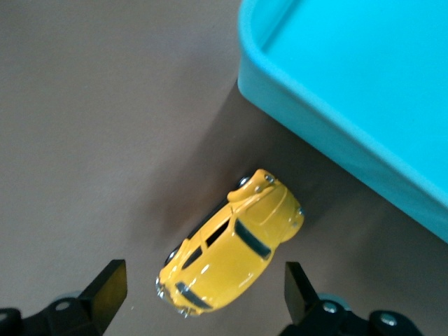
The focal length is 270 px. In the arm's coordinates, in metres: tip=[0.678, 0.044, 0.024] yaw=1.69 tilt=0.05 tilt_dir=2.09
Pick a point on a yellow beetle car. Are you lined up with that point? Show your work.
Yellow beetle car: pixel (231, 245)
Spot straight below the gripper: (207, 267)
Gap right in the picture ≈ 0.014 m
Gap up in the picture ≈ 0.015 m
Picture right, in the arm's axes = (cos(yaw), sin(yaw)) = (cos(1.69), sin(1.69)) = (-0.119, 0.993)
Picture up, in the arm's axes = (-sin(yaw), cos(yaw)) = (-0.993, -0.119)
Move = gap right · picture right + gap up · picture up = 0.014 · (-0.119, 0.993) + 0.015 · (-0.993, -0.119) = (-0.017, 0.012) m
Target = tip + move = (0.678, 0.044) + (-0.017, 0.012) = (0.661, 0.056) m
Distance to move = √((-0.017)² + 0.012²) = 0.021 m
Lined up (within 0.02 m)? 0.021 ≥ 0.02, so no
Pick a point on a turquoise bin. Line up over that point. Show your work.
Turquoise bin: pixel (364, 97)
Spot straight below the gripper: (207, 267)
Gap right in the picture ≈ 0.108 m
Gap up in the picture ≈ 0.105 m
Picture right, in the arm's axes = (cos(yaw), sin(yaw)) = (cos(1.69), sin(1.69)) = (-0.119, 0.993)
Picture up, in the arm's axes = (-sin(yaw), cos(yaw)) = (-0.993, -0.119)
Move = gap right · picture right + gap up · picture up = 0.108 · (-0.119, 0.993) + 0.105 · (-0.993, -0.119) = (-0.117, 0.095) m
Target = tip + move = (0.678, 0.044) + (-0.117, 0.095) = (0.561, 0.139) m
Distance to move = √((-0.117)² + 0.095²) = 0.151 m
Already lined up (within 0.02 m)? 0.151 ≥ 0.02, so no
